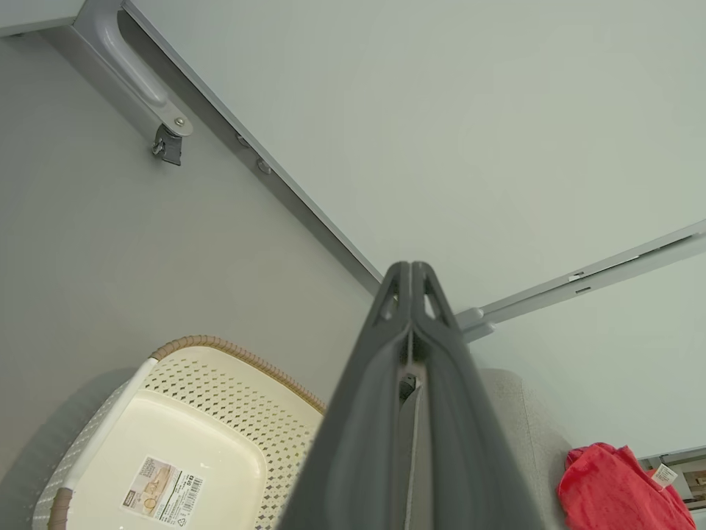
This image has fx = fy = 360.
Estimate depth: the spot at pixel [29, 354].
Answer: It's 43 cm away.
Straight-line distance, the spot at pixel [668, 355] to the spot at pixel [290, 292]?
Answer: About 101 cm, straight-line.
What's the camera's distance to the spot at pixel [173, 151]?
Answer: I'd say 62 cm.
